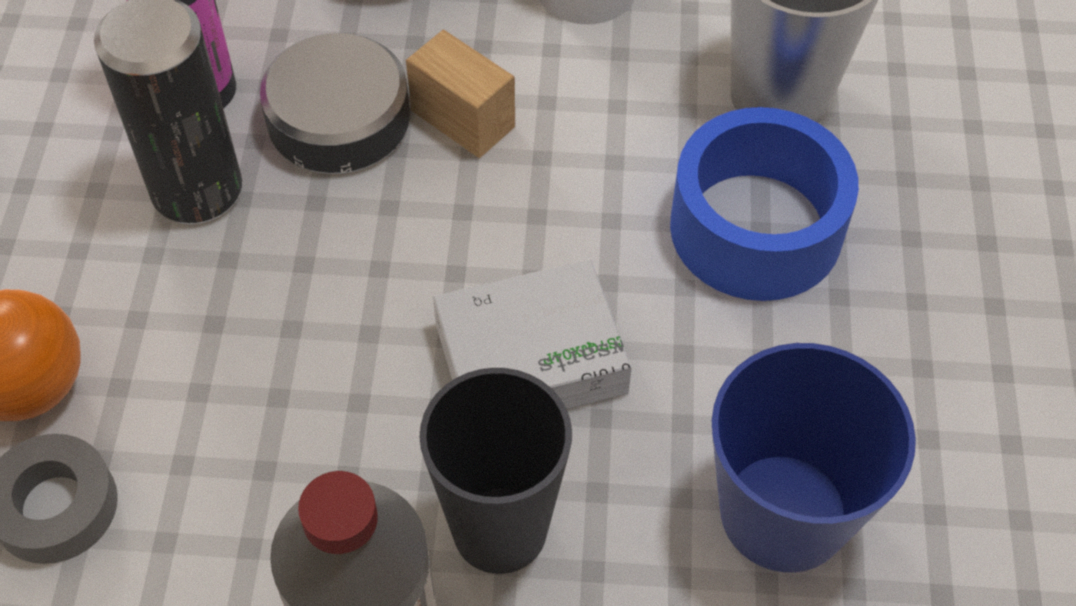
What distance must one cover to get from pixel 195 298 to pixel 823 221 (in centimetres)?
34.4

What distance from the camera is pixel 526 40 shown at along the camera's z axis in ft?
2.949

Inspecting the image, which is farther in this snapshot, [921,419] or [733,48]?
[733,48]

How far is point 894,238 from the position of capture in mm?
818

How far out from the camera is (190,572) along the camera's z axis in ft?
2.323

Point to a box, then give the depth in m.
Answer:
[539, 332], 0.750 m

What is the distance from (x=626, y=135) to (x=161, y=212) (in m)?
0.274

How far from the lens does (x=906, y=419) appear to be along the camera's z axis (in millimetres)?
655

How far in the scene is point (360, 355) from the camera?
0.775 m

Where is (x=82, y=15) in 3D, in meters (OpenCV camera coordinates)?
(-0.287, -0.181, 0.908)

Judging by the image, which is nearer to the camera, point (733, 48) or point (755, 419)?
point (755, 419)

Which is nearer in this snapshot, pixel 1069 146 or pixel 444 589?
pixel 444 589

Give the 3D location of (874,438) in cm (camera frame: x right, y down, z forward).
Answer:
(16.0, 6.4, 68.6)

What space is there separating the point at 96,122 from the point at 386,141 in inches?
7.06

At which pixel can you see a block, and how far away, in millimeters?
(461, 93), 815 millimeters

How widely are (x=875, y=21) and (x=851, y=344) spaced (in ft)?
0.793

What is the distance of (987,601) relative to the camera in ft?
2.304

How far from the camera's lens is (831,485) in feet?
2.397

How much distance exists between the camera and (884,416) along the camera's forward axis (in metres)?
0.673
